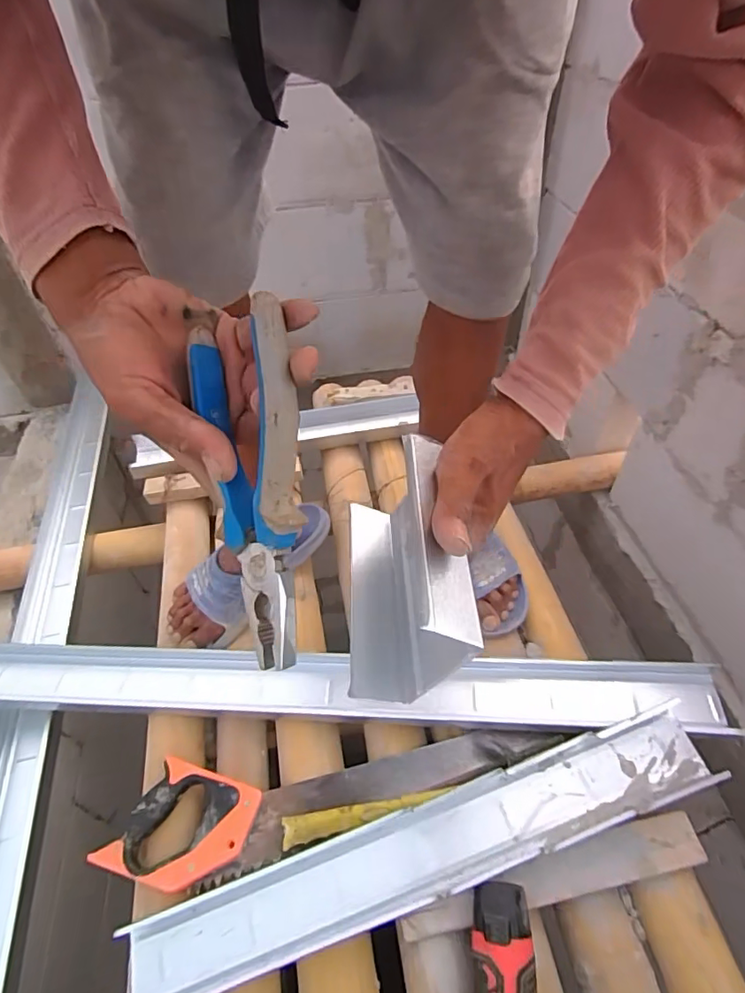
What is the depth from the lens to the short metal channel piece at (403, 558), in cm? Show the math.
Edges: (410, 434), (408, 703)
True size across the line of sight ≈ 16.9 cm
Size in the image = √((410 - 408)² + (703 - 434)²) = 269 px
Focal length ≈ 520 px
Depth = focal length × true size / size in the image = 520 × 16.9 / 269 = 32.7 cm
